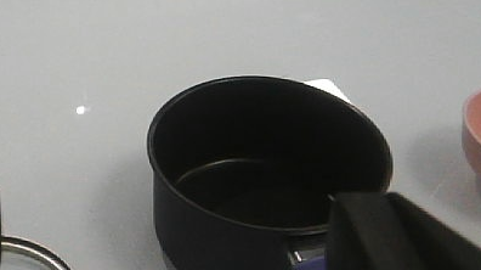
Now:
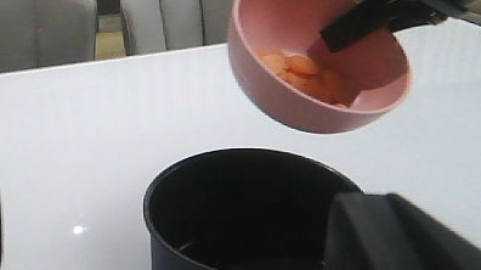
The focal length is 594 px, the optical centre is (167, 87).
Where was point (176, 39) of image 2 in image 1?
out of view
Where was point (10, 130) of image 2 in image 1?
[10, 32]
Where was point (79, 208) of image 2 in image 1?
[81, 125]
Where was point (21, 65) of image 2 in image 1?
out of view
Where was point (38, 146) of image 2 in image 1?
[39, 52]
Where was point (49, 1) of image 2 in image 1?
out of view
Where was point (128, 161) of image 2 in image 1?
[132, 73]
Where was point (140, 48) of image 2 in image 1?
out of view
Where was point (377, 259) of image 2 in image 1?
on the gripper
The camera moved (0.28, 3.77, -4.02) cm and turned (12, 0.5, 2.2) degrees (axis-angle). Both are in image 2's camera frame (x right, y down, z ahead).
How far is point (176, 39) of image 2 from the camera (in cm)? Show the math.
Same point in image 1: out of view, so can't triangulate
Estimated depth ≈ 148.3 cm
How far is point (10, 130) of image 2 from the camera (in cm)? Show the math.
Same point in image 1: (10, 32)
Lens distortion: small
With the camera's turn undone = (10, 32) rotated by (-12, -0.5, -2.2) degrees = (4, 163)
Parallax in y = 163 − 130 = 33 px
Pixels from centre = 163 − 87 = 76 px
Depth = (focal length × move down − pixels from centre × move ahead) ÷ parallax = (594 × 3.77 − 76 × (-4.02)) ÷ 33 = (2239.38 − (-305.52)) ÷ 33 = 2544.9 ÷ 33 = 77.1 cm
